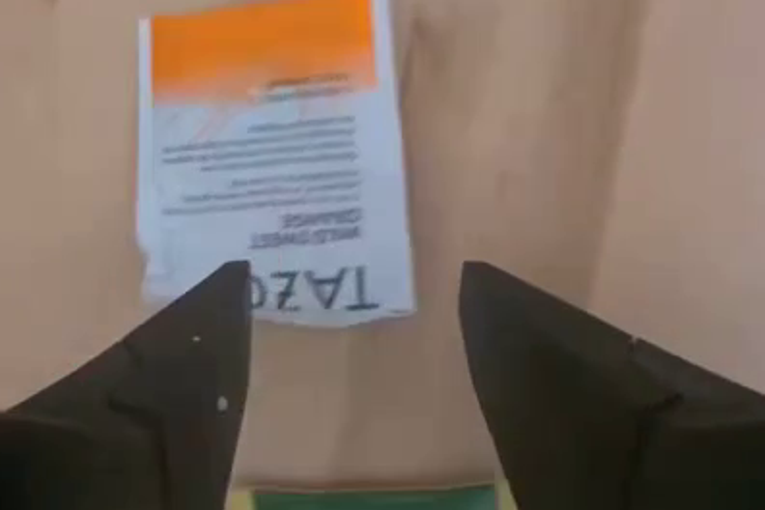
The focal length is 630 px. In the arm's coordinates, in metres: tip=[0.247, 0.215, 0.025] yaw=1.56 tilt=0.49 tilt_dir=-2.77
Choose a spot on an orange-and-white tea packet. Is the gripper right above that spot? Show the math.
Orange-and-white tea packet: pixel (269, 147)
Where the gripper would land: (379, 277)
Error right in the image ≈ -0.025 m
Error up in the image ≈ 0.030 m
Image right, in the arm's axes = (cos(yaw), sin(yaw)) = (cos(1.56), sin(1.56)) = (0.011, 1.000)
Image up, in the arm's axes = (-sin(yaw), cos(yaw)) = (-1.000, 0.011)
Move = error right × image right + error up × image up = -0.025 × (0.011, 1.000) + 0.030 × (-1.000, 0.011) = (-0.030, -0.025) m
Goal = tip + move = (0.247, 0.215) + (-0.030, -0.025) = (0.217, 0.190) m
Distance to move = √((-0.030)² + (-0.025)²) = 0.039 m
Lined up (within 0.02 m)? 0.039 ≥ 0.02, so no
